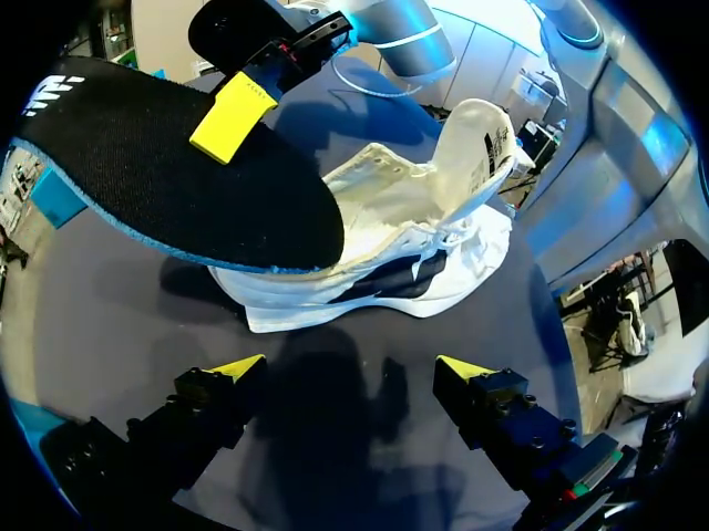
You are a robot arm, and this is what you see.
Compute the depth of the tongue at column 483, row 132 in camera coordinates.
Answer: About 10.4 cm.
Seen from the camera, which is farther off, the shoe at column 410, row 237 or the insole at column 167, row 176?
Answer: The shoe.
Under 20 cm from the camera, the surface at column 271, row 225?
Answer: Yes.
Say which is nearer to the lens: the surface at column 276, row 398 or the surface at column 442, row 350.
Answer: The surface at column 276, row 398.
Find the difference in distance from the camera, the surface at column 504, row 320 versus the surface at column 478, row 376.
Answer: About 15.1 cm.
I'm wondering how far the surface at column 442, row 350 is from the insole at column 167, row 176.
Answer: About 23.7 cm.
